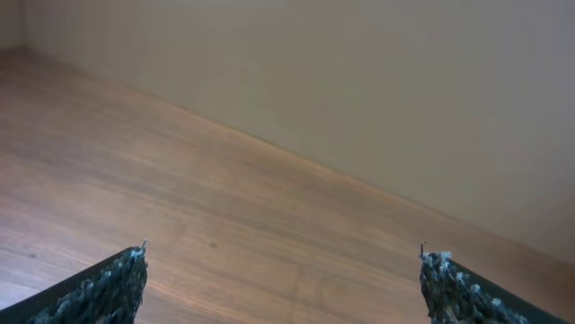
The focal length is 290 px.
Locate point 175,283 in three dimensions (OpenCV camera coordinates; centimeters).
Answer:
(-12.7, 13.6, 32.5)

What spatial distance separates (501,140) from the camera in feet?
1.864

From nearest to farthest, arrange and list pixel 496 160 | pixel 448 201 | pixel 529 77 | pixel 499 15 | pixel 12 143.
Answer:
pixel 12 143 < pixel 499 15 < pixel 529 77 < pixel 496 160 < pixel 448 201

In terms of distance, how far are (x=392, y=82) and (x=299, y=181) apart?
0.832 feet

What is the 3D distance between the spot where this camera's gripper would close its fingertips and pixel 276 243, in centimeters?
34.0

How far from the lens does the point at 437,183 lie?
636mm

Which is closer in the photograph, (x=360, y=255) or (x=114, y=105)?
(x=360, y=255)

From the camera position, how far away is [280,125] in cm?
61.4

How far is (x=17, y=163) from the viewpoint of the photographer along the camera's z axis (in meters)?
0.368

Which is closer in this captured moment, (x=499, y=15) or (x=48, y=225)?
(x=48, y=225)

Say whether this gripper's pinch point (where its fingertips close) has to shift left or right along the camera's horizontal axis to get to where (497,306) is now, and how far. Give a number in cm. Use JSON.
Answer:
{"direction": "right", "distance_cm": 4.8}

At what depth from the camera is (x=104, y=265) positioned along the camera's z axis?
77mm

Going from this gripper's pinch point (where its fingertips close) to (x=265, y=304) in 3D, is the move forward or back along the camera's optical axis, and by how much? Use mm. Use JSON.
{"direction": "forward", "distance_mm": 250}

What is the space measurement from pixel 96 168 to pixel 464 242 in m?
0.698

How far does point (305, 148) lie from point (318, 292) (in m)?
0.322

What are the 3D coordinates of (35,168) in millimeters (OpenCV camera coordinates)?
(-327, 8, 372)

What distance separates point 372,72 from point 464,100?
0.180 meters

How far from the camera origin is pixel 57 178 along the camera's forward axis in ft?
1.222

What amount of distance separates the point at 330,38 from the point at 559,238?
696mm

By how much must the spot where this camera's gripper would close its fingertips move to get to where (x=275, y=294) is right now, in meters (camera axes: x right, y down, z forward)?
(-0.016, 0.129, 0.264)

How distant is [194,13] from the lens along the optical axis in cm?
52.2

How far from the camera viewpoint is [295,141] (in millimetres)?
629

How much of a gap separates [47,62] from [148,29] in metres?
0.219

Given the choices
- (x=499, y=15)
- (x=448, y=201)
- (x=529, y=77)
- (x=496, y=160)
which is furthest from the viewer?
(x=448, y=201)

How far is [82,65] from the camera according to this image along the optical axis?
598mm

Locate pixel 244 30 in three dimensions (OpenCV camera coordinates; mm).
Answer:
(-80, -240, 526)
